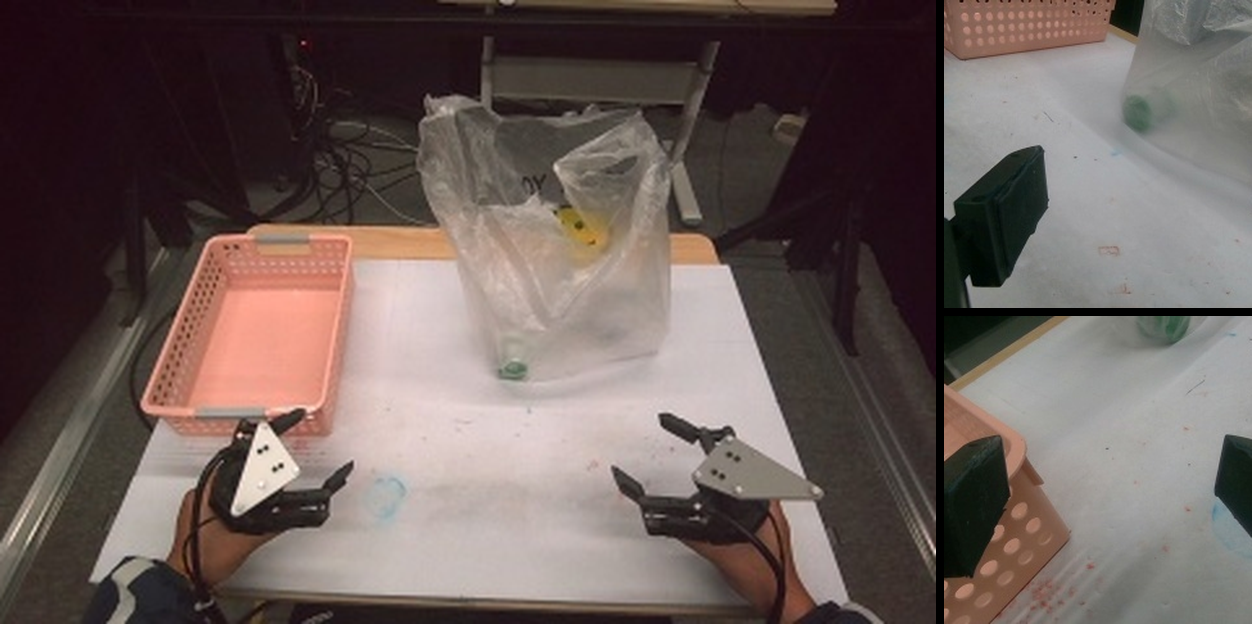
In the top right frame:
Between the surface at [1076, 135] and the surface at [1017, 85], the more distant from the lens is the surface at [1017, 85].
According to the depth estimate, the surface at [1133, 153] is 0.27 metres from the camera.
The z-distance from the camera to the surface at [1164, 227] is 0.21 metres.
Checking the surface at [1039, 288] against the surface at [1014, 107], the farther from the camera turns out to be the surface at [1014, 107].
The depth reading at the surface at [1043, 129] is 0.29 metres.
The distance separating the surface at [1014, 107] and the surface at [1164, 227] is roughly 0.20 metres.
